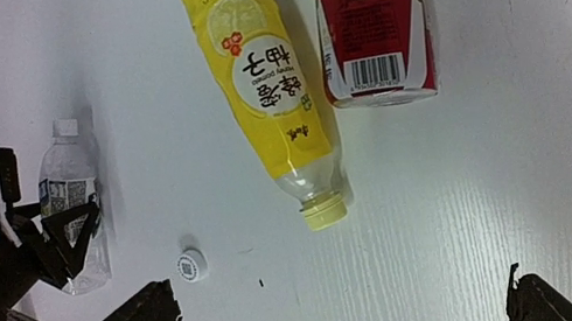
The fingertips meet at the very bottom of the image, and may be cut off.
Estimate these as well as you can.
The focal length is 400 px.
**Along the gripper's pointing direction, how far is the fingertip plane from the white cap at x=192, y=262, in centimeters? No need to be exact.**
18

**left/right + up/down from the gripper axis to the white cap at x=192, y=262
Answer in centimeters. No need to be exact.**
left: 14, then down: 19

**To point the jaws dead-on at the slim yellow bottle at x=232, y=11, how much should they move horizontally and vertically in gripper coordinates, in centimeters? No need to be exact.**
left: 7, then up: 3

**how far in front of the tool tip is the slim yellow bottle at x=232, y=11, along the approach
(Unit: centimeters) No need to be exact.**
20

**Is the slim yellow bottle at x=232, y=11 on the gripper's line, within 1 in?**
No.

